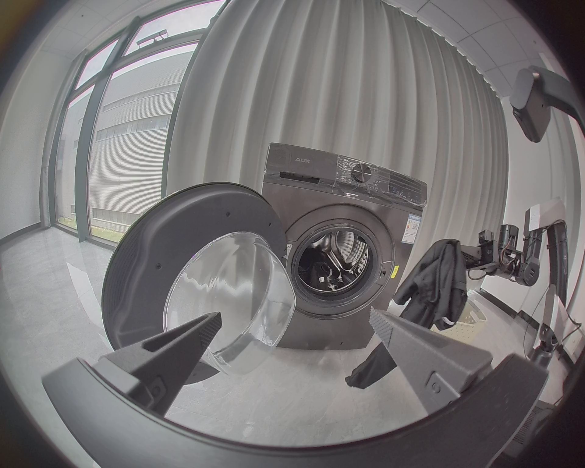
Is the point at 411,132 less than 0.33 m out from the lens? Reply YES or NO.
NO.
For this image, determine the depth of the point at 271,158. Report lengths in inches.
17.1 in.
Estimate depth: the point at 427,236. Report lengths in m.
0.990 m.
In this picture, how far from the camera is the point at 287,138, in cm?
78.6 cm.
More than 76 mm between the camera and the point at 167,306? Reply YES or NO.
YES.
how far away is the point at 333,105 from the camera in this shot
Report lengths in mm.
792 mm.
